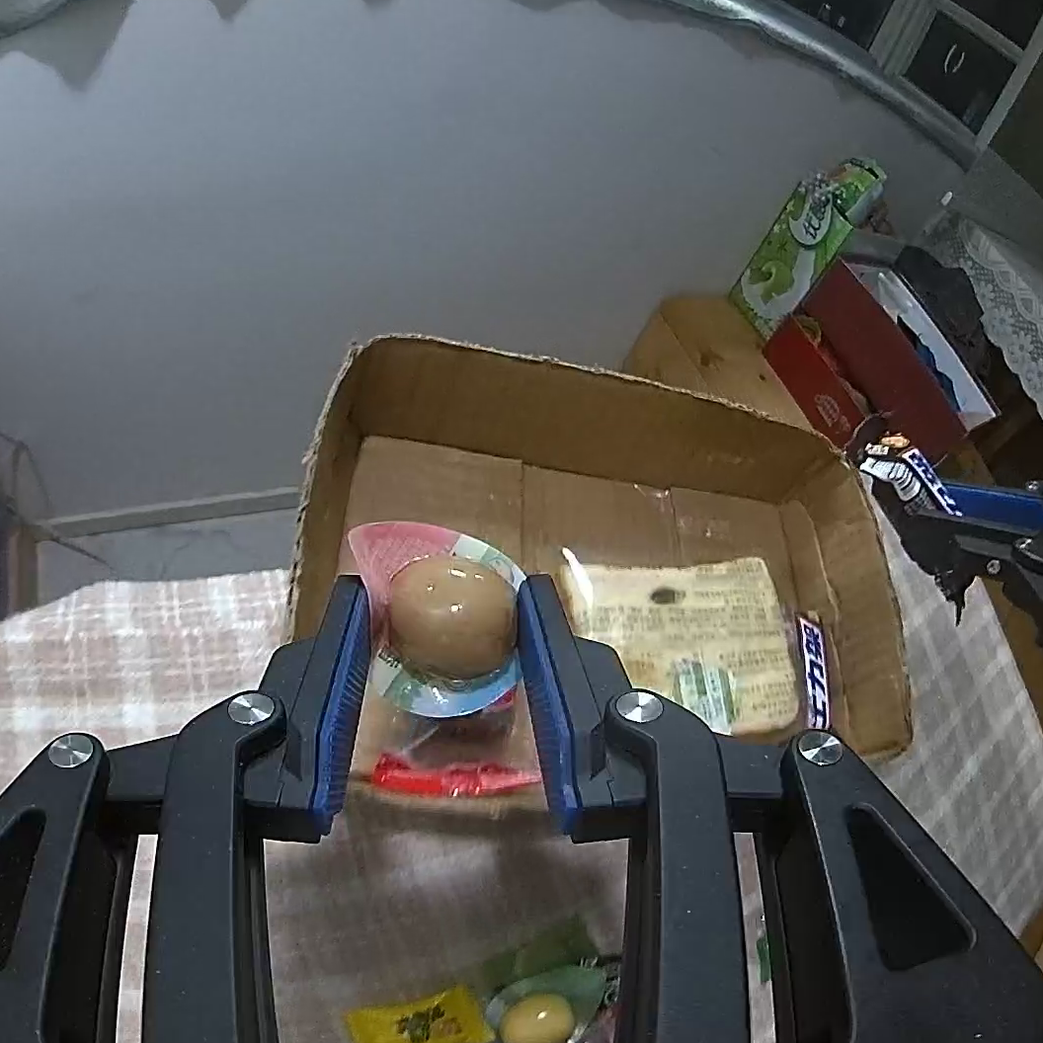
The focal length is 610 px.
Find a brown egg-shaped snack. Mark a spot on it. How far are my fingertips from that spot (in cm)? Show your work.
Where the fingertips would meet: at (444, 595), depth ≈ 13.1 cm
Brown egg-shaped snack: at (453, 610), depth ≈ 11.0 cm
Forward = object depth - fingertip depth = 11.0 - 13.1 = -2.1 cm
Right of the fingertips ≈ 0.2 cm
Down from the fingertips ≈ -0.2 cm
Total distance = sqrt(forward^2 + right^2 + down^2) = sqrt((-2.1)^2 + 0.2^2 + (-0.2)^2) = 2.1 cm
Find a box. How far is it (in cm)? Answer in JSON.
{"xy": [524, 454], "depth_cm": 28.6}
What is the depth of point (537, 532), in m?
0.271
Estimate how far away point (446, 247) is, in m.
0.652
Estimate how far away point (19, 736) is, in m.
0.167
